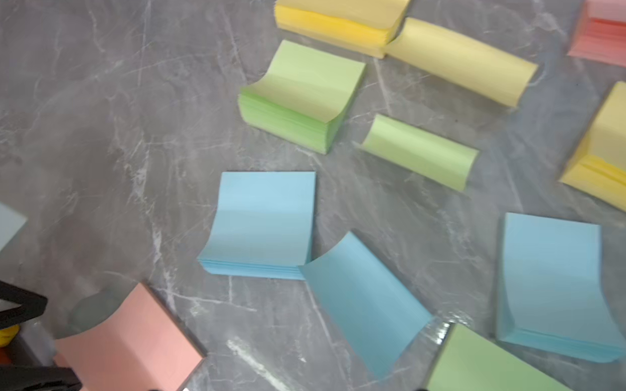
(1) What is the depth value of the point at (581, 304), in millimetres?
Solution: about 202 millimetres
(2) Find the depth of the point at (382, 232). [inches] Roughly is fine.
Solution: about 10 inches
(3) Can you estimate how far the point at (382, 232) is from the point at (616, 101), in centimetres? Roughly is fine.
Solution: about 17 centimetres
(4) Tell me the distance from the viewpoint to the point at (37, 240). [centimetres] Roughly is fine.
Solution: about 28 centimetres
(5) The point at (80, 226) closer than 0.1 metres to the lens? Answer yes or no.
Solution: no
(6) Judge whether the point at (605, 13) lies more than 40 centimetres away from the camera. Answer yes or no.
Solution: no
